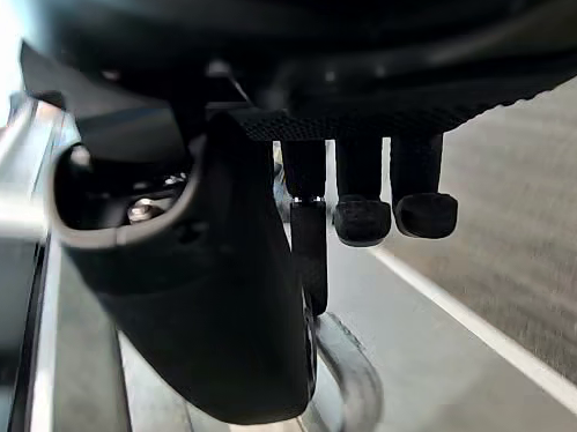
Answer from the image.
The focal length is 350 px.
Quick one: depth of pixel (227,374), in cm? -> 6.8cm.
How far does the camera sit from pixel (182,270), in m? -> 0.054m.
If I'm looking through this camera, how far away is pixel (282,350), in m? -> 0.074m.
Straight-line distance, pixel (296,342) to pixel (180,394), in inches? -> 1.0in.
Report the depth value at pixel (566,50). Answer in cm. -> 4.7cm.
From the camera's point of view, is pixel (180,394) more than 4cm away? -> Yes.
